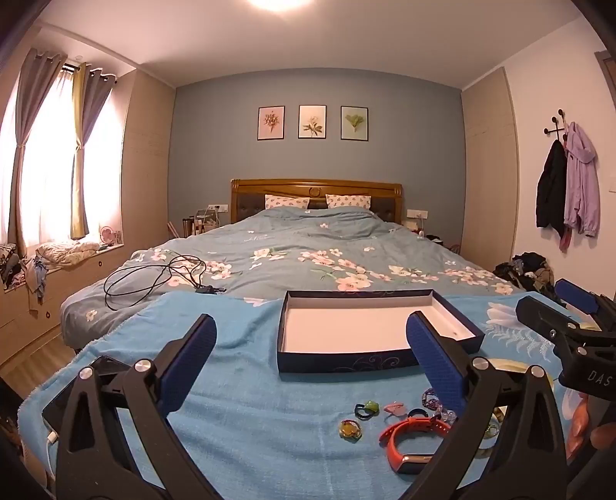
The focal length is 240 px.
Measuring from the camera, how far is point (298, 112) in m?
2.277

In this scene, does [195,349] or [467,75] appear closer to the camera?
[195,349]

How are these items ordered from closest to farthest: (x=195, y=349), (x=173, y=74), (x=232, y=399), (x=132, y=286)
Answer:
1. (x=195, y=349)
2. (x=232, y=399)
3. (x=132, y=286)
4. (x=173, y=74)

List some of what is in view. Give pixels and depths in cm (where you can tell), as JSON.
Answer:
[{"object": "bed", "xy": [308, 246]}, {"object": "open dark-blue box", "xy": [377, 330], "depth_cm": 35.5}, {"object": "red wristband", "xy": [412, 438], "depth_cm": 15.4}, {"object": "black cable", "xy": [154, 279]}, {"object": "blue towel", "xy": [238, 388], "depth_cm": 22.3}]

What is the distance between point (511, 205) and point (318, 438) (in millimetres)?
2334

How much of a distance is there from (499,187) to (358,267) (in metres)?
1.900

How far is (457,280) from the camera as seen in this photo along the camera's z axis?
2.653ft

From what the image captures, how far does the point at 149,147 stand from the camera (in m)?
2.036

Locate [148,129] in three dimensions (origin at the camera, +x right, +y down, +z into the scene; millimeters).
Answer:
(-1826, -1335, 1944)

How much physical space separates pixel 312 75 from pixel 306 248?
2.253m

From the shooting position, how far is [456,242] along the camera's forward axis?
247.8cm

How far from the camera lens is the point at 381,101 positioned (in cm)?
218.8

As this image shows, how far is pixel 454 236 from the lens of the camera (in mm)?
2467

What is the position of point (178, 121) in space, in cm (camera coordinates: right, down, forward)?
(-166.7, -159.5, 234.5)

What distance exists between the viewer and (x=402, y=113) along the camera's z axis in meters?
2.199

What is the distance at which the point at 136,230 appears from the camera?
2.035 meters

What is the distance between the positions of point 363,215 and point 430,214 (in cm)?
95.1

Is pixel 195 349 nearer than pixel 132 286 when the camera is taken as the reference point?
Yes
